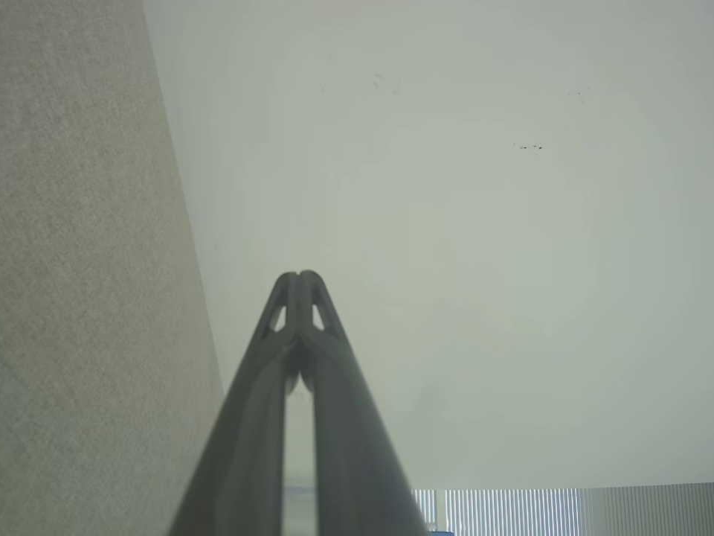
Input: Please tell me the depth of point column 371, row 285 as seen from the camera. Give it in cm. A rough figure will do.
Output: 74
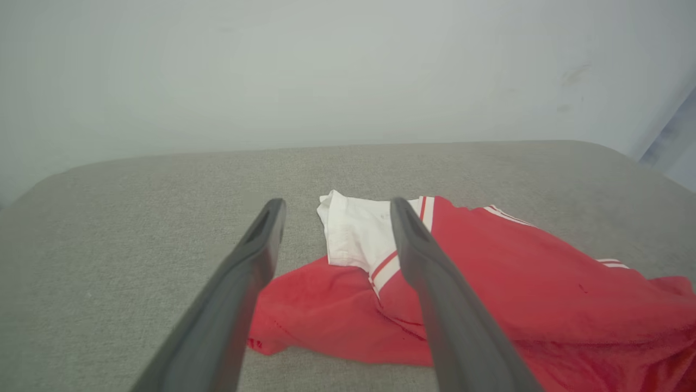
Input: Please tell me the depth of point column 273, row 305 as seen from the camera. Give it in cm. A rough figure will do.
Output: 19
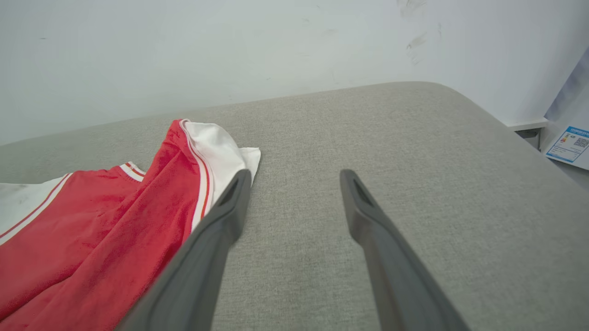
Input: Please tell me the depth of point column 118, row 109 as seen from the camera. Give it in cm. A rough figure will do.
Output: 59
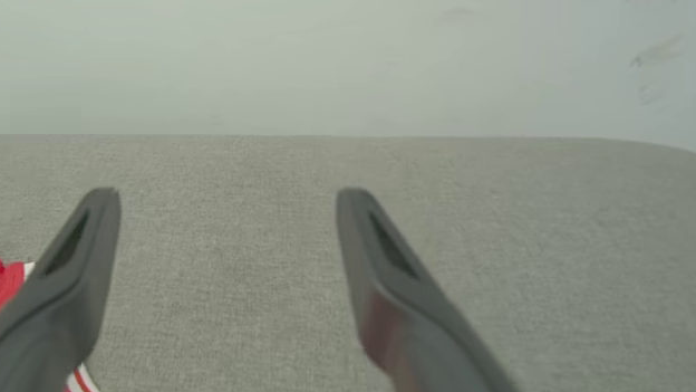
Input: Please tell me the depth of point column 185, row 383 as seen from the camera. Give it in cm. A rough figure will do.
Output: 26
